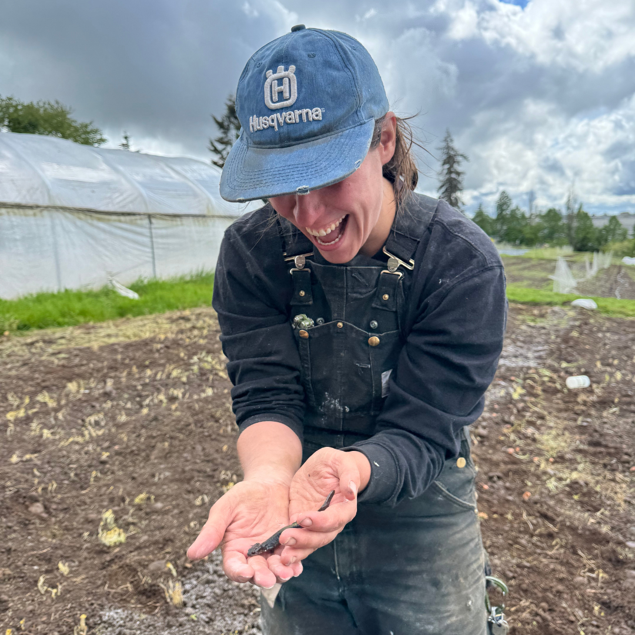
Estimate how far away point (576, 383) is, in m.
4.570
